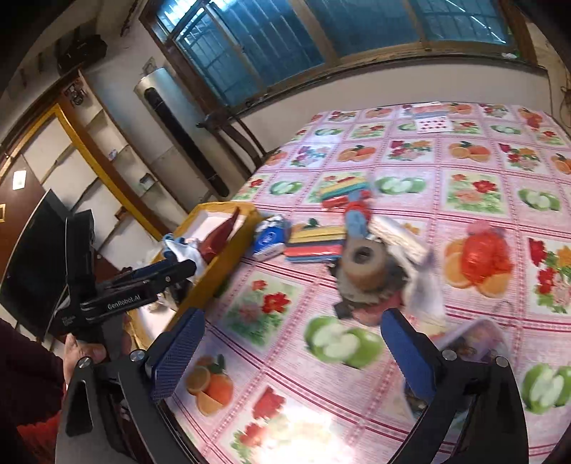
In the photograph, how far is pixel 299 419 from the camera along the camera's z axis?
0.520 ft

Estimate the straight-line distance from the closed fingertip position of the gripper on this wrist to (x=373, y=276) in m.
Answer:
0.058

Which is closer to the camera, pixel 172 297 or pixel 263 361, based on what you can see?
pixel 263 361

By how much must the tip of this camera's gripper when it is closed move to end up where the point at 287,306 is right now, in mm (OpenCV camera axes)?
(-6, 38, 132)

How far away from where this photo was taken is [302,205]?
1.283 ft

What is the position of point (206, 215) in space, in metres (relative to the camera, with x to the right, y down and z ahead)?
(-0.217, -0.078, 0.527)

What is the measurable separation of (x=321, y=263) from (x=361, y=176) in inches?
7.47

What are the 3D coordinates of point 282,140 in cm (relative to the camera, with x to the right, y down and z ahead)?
(-6.9, -86.5, 166.7)

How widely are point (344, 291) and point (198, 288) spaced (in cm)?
22.7

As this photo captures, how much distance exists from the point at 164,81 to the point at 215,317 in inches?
81.19

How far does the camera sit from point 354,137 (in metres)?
0.488

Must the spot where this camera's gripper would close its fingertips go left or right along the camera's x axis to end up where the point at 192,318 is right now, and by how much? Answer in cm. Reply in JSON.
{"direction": "left", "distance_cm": 4.8}

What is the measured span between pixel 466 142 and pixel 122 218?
2297 millimetres

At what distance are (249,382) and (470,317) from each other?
0.239m

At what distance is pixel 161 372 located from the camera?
6.1 cm

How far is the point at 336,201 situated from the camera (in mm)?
326

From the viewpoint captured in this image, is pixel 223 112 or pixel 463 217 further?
pixel 223 112

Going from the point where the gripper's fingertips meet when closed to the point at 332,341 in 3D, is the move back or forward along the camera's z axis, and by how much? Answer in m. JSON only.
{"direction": "forward", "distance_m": 0.077}

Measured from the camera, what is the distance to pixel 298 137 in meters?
0.591

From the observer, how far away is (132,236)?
1695 millimetres

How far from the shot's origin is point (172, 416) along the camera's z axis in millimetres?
200

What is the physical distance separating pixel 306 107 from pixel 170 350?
1.617 metres

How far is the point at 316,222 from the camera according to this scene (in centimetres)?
34.1

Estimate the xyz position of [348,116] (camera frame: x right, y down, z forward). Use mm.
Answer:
(179, -404, 587)

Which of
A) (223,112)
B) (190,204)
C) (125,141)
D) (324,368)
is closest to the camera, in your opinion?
(324,368)

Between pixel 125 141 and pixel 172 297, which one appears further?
pixel 125 141

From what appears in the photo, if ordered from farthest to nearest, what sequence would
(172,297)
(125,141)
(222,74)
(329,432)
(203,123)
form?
(222,74)
(125,141)
(203,123)
(172,297)
(329,432)
